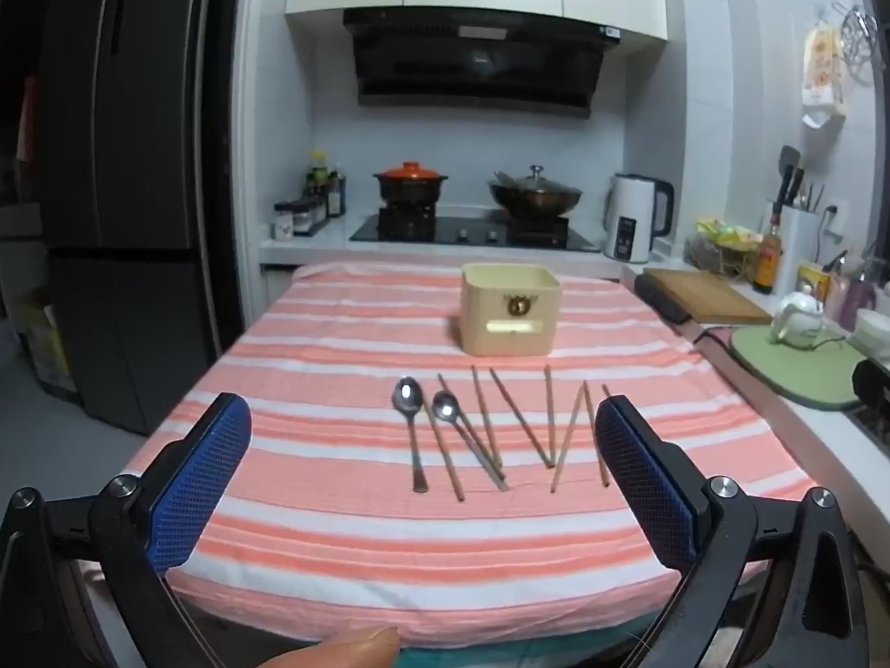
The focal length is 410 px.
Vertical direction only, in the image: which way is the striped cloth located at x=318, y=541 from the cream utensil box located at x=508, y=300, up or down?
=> down
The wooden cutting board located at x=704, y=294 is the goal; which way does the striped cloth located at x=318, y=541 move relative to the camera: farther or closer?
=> farther
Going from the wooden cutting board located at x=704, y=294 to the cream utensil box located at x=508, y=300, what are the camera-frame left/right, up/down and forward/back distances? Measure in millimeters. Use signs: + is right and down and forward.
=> -493, 0, -107
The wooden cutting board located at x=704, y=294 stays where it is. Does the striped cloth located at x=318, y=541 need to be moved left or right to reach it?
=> right
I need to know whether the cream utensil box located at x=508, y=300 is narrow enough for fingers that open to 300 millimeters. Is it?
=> yes
